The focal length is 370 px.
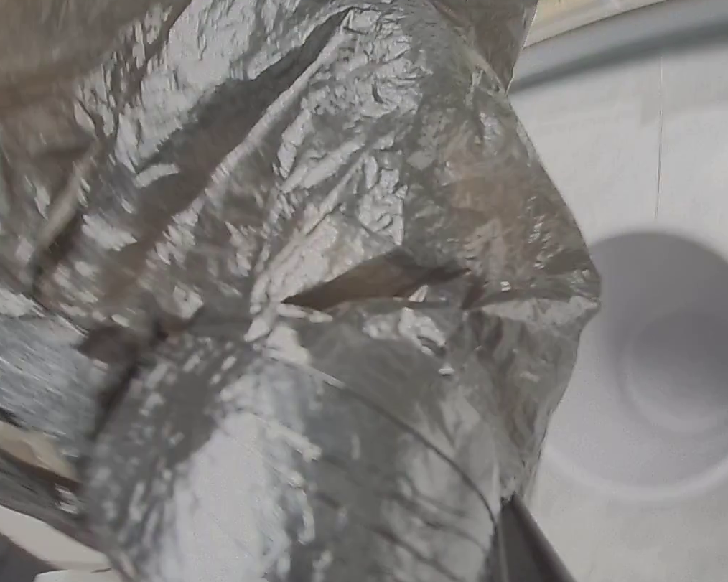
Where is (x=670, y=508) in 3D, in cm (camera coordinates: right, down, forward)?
(36.6, 28.6, 32.1)

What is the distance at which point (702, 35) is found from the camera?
0.353 meters

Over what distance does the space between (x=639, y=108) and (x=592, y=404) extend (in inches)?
19.29

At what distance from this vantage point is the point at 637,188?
0.446 m

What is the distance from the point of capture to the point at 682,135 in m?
0.388

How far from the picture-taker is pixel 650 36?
0.416 metres

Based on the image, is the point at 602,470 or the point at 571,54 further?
the point at 571,54

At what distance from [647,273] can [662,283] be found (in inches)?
1.18

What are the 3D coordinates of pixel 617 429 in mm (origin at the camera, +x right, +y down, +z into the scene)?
(260, 152, 318)

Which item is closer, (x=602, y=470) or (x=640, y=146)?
(x=602, y=470)

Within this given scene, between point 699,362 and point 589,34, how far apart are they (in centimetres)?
61.3

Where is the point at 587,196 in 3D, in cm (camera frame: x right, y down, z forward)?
(35.6, -15.9, 52.0)

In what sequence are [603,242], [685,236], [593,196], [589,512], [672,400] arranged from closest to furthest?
1. [685,236]
2. [603,242]
3. [672,400]
4. [589,512]
5. [593,196]

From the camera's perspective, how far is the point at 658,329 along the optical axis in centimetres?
37.7

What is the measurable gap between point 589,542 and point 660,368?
27.9 cm

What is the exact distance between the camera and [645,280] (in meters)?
0.302

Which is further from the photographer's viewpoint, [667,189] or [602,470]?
[667,189]

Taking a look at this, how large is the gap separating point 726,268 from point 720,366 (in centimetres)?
21.1

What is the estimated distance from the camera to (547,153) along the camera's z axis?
61.2cm

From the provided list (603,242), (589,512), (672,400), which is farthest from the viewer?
(589,512)

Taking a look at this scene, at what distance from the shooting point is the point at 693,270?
0.235 m

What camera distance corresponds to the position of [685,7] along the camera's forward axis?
1.169 feet

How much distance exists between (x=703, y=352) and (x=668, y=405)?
3.21 inches
